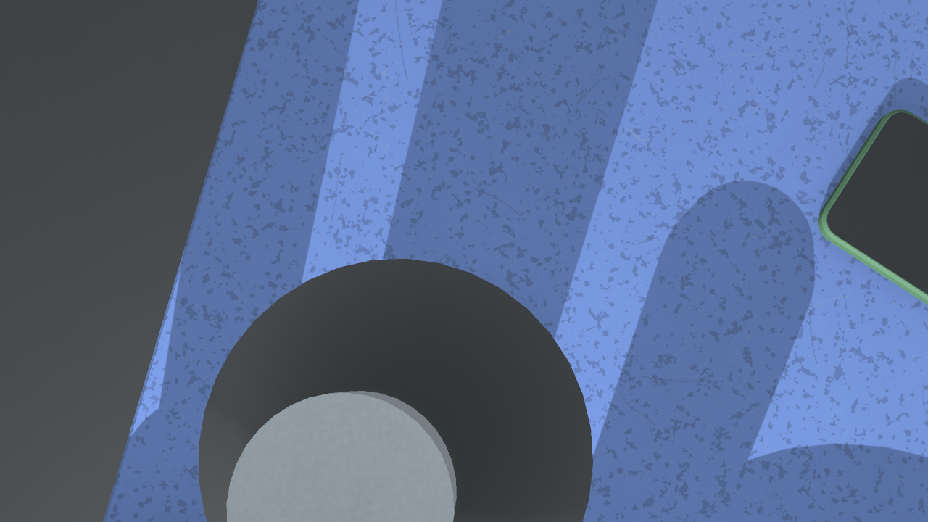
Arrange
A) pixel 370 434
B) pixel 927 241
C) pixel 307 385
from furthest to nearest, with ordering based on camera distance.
pixel 927 241 > pixel 307 385 > pixel 370 434

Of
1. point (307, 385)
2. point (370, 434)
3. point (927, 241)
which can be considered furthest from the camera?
point (927, 241)

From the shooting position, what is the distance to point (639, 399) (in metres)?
0.42

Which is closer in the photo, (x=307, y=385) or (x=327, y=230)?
(x=307, y=385)

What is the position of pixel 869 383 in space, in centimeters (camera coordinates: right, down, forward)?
(20.0, 6.0, 42.0)

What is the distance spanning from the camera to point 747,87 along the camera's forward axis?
17.35 inches

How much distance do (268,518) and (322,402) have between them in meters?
0.02

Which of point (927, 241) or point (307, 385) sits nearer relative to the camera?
point (307, 385)

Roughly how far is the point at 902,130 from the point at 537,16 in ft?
0.63

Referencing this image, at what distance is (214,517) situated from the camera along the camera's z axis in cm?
18.0

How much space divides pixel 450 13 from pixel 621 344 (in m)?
0.19

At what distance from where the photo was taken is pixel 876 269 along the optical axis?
0.42 m

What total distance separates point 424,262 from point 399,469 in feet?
0.28

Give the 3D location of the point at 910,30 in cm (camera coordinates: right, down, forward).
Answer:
(23.2, -12.0, 44.4)

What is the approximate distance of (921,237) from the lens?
0.42 metres

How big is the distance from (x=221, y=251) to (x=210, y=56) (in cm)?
84.3

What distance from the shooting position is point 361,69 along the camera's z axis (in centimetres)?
44.4

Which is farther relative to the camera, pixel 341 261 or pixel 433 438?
pixel 341 261

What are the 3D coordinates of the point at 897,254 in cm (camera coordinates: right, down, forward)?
(21.3, -0.3, 42.0)

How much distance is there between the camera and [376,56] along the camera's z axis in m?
0.45

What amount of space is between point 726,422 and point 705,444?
1.5cm

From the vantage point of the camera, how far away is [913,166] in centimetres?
42.6

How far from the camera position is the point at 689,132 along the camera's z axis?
438 millimetres
